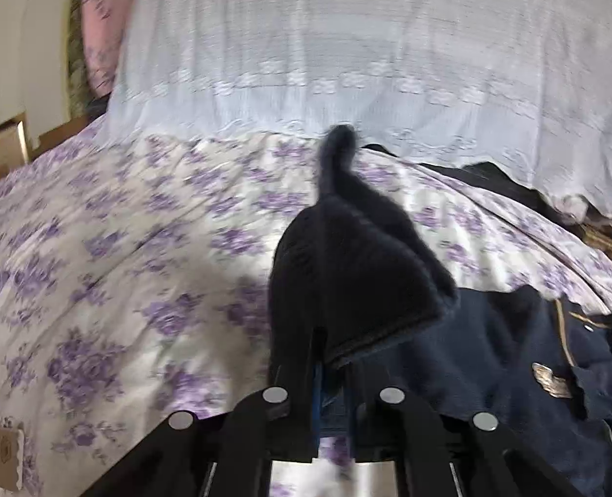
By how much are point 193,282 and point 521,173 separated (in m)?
0.60

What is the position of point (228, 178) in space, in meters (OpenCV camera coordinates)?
(-0.115, -0.103, 0.425)

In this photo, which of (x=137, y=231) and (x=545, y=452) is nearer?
(x=545, y=452)

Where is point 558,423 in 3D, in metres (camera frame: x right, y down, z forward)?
(0.199, 0.138, 0.143)

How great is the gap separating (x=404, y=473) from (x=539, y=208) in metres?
0.65

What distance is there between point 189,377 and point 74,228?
10.36 inches

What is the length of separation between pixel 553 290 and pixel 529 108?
0.36 meters

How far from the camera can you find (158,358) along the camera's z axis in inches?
7.12

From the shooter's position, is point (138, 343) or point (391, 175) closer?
point (138, 343)

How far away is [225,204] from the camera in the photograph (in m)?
0.36

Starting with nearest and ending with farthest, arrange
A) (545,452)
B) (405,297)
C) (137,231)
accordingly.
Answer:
(405,297)
(545,452)
(137,231)

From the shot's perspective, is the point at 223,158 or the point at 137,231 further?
the point at 223,158

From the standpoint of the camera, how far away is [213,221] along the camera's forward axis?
32.3 cm

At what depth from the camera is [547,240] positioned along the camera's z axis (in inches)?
13.87

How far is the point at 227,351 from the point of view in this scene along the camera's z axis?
196 mm

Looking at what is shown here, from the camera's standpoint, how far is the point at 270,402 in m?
0.07

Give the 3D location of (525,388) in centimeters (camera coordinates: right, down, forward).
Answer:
(17.4, 11.1, 17.2)

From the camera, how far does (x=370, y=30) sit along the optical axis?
441 mm

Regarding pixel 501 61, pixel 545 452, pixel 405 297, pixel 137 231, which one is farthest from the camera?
pixel 501 61

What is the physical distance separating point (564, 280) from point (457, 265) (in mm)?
198

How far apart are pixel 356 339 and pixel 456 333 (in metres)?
0.17

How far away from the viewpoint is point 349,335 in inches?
3.54

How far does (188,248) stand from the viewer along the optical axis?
28.2cm
